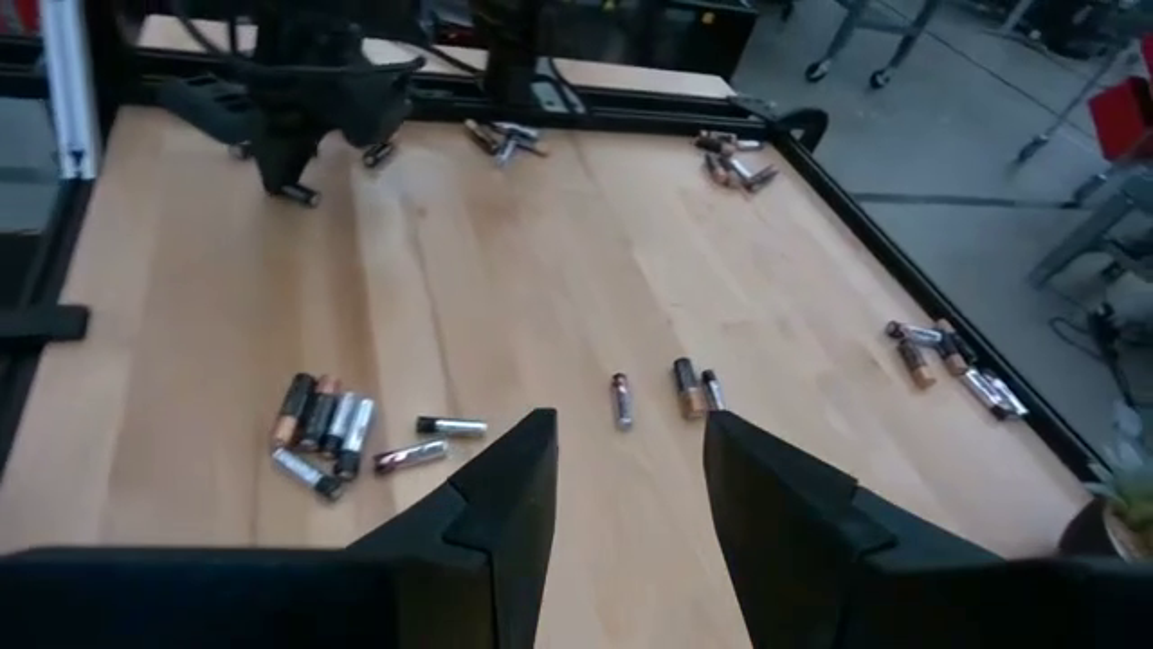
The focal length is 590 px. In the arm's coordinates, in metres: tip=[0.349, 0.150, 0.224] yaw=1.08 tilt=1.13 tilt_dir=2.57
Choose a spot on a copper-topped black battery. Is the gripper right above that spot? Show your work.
Copper-topped black battery: at (326, 397)
Spot straight below the gripper: below the picture
Error right in the picture ≈ -0.128 m
Error up in the picture ≈ 0.150 m
Picture right, in the arm's axes = (cos(yaw), sin(yaw)) = (cos(1.08), sin(1.08)) = (0.471, 0.882)
Picture up, in the arm's axes = (-sin(yaw), cos(yaw)) = (-0.882, 0.471)
Move = error right * picture right + error up * picture up = -0.128 * (0.471, 0.882) + 0.150 * (-0.882, 0.471) = (-0.193, -0.042) m
New position = tip + move = (0.349, 0.150) + (-0.193, -0.042) = (0.156, 0.108) m
Distance to move = sqrt((-0.193)^2 + (-0.042)^2) = 0.198 m
Lined up (within 0.02 m)? 0.198 >= 0.02, so no
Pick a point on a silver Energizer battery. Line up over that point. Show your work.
Silver Energizer battery: at (321, 484)
Spot straight below the gripper: below the picture
Error right in the picture ≈ -0.116 m
Error up in the picture ≈ 0.096 m
Picture right, in the arm's axes = (cos(yaw), sin(yaw)) = (cos(1.08), sin(1.08)) = (0.471, 0.882)
Picture up, in the arm's axes = (-sin(yaw), cos(yaw)) = (-0.882, 0.471)
Move = error right * picture right + error up * picture up = -0.116 * (0.471, 0.882) + 0.096 * (-0.882, 0.471) = (-0.139, -0.057) m
New position = tip + move = (0.349, 0.150) + (-0.139, -0.057) = (0.210, 0.093) m
Distance to move = sqrt((-0.139)^2 + (-0.057)^2) = 0.150 m
Lined up to begin with (within 0.02 m)? 0.150 >= 0.02, so no
